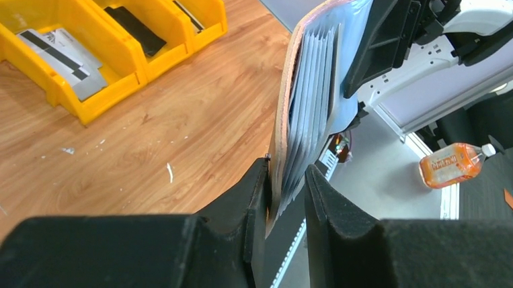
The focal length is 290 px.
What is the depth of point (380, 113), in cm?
92.1
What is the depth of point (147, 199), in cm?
42.6
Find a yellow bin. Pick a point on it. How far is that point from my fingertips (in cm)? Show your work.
Where the fingertips would meet: pixel (288, 166), depth ≈ 14.9 cm
Yellow bin: pixel (44, 7), depth ≈ 42.3 cm
Forward = object depth − fingertip depth = 42.3 − 14.9 = 27.4 cm
Right of the fingertips ≈ -36.1 cm
Down from the fingertips ≈ -19.9 cm
Total distance = √(forward² + right² + down²) = √(27.4² + (-36.1)² + (-19.9)²) = 49.5 cm
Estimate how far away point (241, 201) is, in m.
0.092
